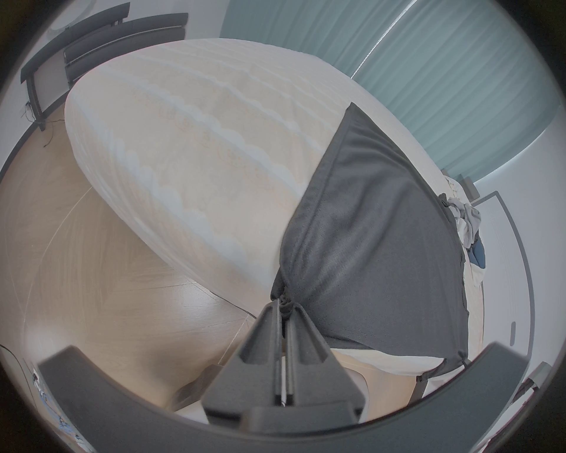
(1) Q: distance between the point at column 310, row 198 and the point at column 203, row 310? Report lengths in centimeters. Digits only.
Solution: 47.8
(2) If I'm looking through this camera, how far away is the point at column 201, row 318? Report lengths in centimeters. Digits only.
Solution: 39.5
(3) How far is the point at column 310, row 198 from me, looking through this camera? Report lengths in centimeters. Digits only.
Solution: 13.1
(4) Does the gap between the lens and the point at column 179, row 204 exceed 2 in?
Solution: yes
